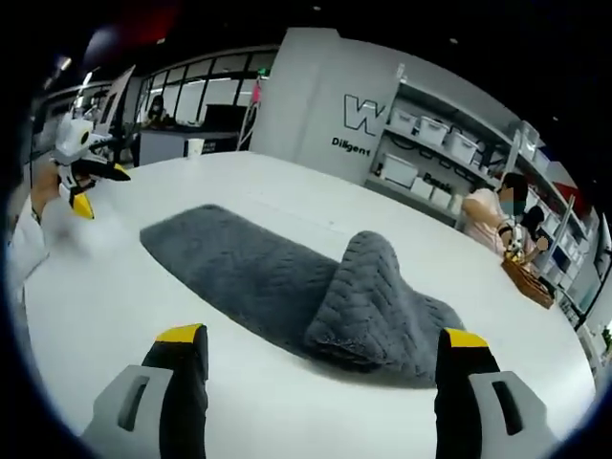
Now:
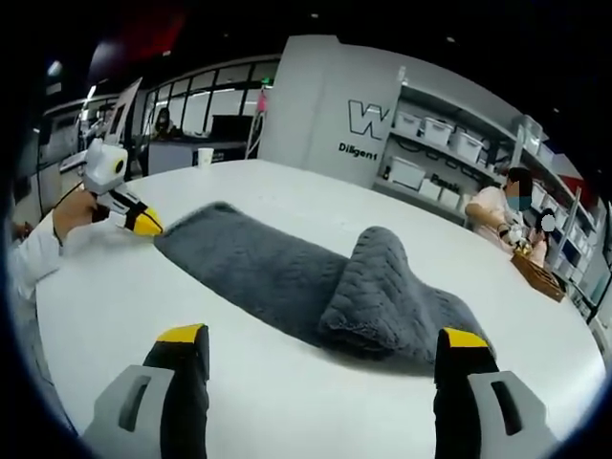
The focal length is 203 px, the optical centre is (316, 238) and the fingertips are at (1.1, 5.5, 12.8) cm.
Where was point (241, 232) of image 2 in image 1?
[227, 232]
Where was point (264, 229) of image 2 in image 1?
[251, 228]
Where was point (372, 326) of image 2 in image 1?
[360, 342]
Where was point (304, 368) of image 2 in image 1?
[290, 380]
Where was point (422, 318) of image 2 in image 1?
[411, 331]
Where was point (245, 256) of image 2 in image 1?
[230, 259]
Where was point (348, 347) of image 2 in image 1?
[335, 359]
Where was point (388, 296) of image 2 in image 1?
[378, 309]
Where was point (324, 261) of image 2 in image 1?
[312, 265]
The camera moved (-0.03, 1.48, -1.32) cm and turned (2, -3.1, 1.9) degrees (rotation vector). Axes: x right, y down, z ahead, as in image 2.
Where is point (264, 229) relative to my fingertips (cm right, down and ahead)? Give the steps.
Match in image 1: (251, 228)
Lens distortion: small
Corrected for the turn = (251, 228) rotated by (-2, 3.1, -1.9) degrees = (263, 237)
Disparity in y = 237 − 229 = 8 px, too small to triangulate
Estimated depth ≈ 35.7 cm
Right of the camera ≈ -9.3 cm
Down from the camera ≈ -1.5 cm
From the fingertips = (right, down, depth) − fingertips = (-9.3, -1.5, 35.7) − (1.1, 5.5, 12.8) = (-10.4, -7.0, 22.9) cm
Between the fingers? no
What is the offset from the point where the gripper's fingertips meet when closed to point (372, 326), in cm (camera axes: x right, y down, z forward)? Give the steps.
Match in image 1: (360, 342)
Lens distortion: too large to triangulate
Estimated depth ≈ 16.2 cm
Right of the camera ≈ 5.0 cm
Down from the camera ≈ 7.8 cm
From the fingertips = (right, down, depth) − fingertips = (5.0, 7.8, 16.2) − (1.1, 5.5, 12.8) = (3.9, 2.3, 3.4) cm
Between the fingers? no
